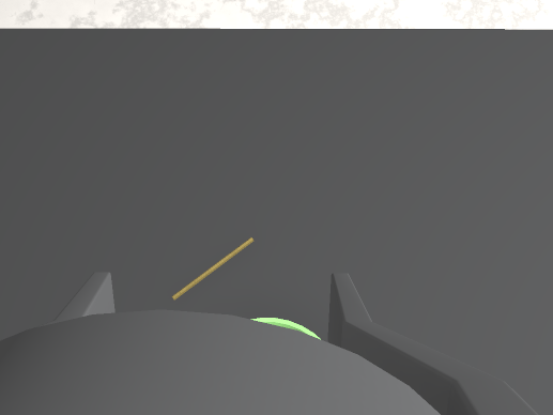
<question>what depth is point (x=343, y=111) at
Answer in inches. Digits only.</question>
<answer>18.0</answer>
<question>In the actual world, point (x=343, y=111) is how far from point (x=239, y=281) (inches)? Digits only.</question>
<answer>6.9</answer>
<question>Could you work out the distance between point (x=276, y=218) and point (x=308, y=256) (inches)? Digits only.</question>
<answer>1.6</answer>
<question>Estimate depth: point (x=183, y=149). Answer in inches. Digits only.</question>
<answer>17.5</answer>
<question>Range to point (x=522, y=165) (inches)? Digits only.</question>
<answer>17.6</answer>
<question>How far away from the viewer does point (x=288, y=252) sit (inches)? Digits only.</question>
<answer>16.5</answer>
